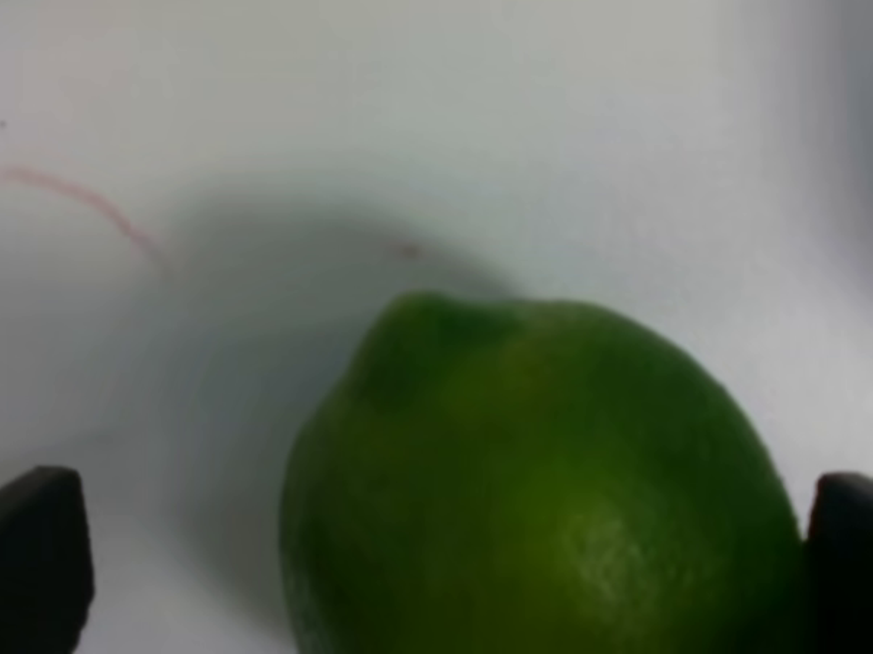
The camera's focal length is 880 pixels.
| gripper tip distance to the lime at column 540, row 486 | 3.7 centimetres |
